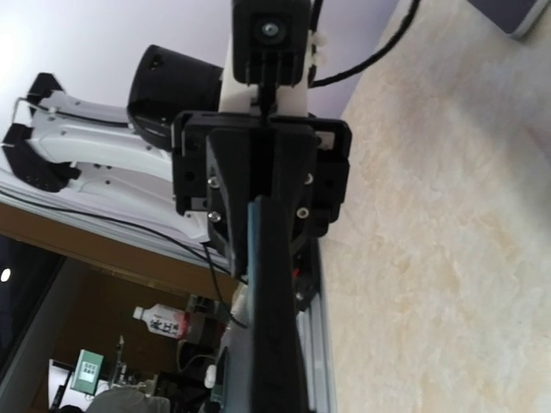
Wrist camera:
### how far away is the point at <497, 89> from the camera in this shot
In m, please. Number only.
0.308

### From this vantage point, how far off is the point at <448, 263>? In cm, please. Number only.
30.9

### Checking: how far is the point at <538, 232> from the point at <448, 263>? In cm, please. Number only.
8.7

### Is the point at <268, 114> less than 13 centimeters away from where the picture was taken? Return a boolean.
False

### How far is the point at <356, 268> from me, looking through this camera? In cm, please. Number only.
46.2

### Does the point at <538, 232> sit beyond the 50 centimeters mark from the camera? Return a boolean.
False

